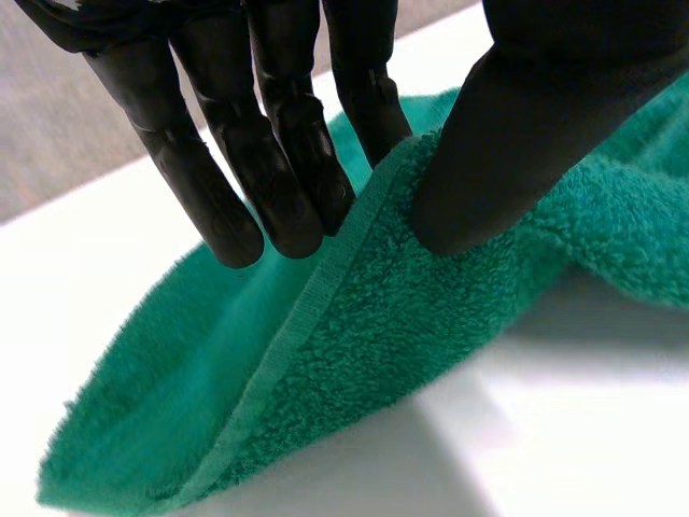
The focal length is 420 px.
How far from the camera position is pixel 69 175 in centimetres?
55.7

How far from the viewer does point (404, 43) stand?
0.612 m

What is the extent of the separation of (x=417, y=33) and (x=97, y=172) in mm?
498

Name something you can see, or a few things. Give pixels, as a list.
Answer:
- towel (409, 345)

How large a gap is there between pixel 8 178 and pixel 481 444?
625mm

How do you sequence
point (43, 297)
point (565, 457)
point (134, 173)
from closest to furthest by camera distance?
1. point (565, 457)
2. point (43, 297)
3. point (134, 173)

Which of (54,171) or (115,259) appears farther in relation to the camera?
(54,171)

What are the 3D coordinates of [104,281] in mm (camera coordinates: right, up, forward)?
(-205, -17, 357)

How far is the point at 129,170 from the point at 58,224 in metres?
0.104

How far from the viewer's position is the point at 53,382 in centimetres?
28.4

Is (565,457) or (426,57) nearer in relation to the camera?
(565,457)

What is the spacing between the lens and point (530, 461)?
16.6cm

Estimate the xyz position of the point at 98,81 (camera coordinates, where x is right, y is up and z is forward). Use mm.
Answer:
(-309, 226, 523)

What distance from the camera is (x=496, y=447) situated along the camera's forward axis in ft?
0.564

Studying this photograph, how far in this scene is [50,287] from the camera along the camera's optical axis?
0.368 m

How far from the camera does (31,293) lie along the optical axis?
36.7 centimetres

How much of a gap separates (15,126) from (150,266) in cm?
32.3

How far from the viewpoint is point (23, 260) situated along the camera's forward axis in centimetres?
41.9
